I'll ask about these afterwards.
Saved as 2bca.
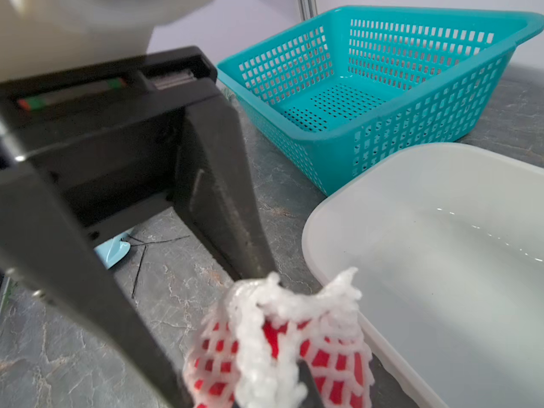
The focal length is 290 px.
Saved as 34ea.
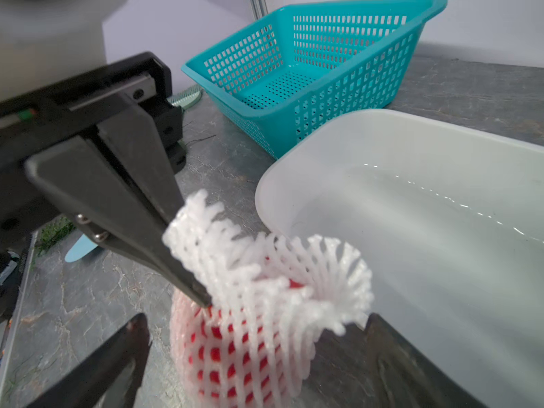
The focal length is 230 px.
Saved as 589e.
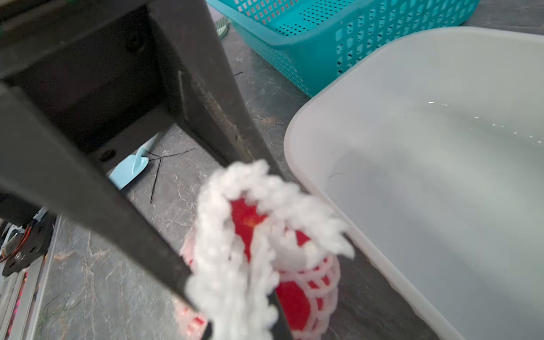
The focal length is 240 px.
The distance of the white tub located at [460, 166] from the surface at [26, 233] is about 55.4 cm.
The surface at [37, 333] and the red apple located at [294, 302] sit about 33.4 cm from each other.
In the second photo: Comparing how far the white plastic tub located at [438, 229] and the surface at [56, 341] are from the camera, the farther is the surface at [56, 341].
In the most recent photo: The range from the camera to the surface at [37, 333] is 24.9 cm.
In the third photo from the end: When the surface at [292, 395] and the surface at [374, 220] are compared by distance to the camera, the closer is the surface at [292, 395].
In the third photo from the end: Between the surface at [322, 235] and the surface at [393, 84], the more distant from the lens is the surface at [393, 84].
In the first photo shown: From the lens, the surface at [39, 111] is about 8.3 cm away.
